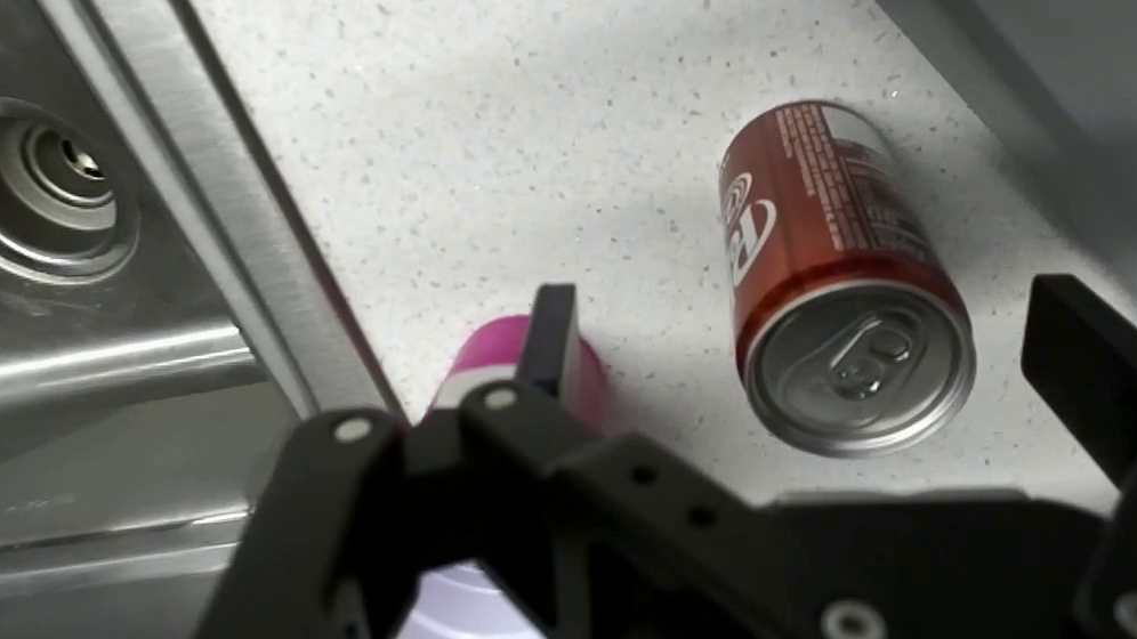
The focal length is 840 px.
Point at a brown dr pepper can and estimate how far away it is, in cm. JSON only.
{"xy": [844, 274], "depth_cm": 18.2}
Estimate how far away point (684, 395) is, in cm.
32.6
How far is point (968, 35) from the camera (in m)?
0.25
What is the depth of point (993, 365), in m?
0.31
